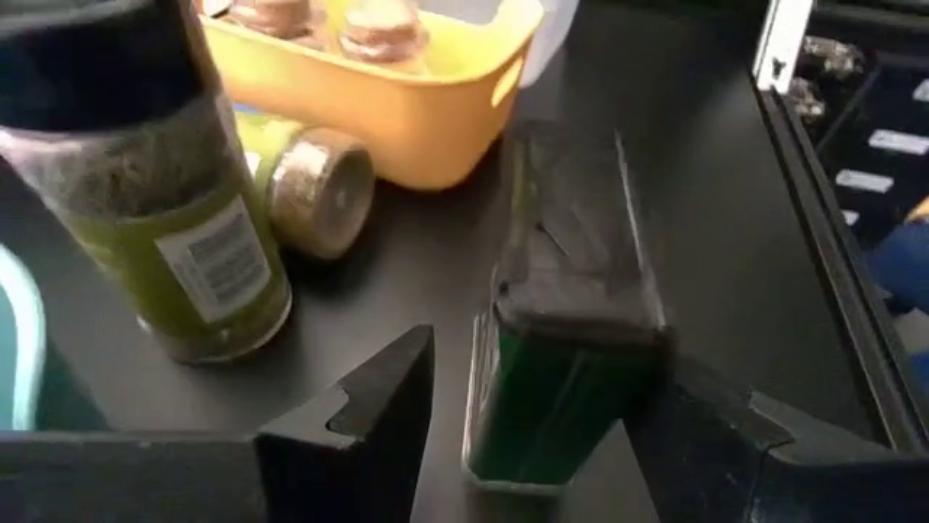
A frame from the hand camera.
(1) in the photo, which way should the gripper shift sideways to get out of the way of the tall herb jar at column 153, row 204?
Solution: Right
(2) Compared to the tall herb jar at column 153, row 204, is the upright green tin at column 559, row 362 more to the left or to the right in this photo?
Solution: Right
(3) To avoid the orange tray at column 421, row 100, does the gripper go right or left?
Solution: Right
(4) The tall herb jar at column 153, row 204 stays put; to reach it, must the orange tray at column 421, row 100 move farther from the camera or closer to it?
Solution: Closer
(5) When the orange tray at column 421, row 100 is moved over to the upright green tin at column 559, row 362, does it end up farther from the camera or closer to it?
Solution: Closer
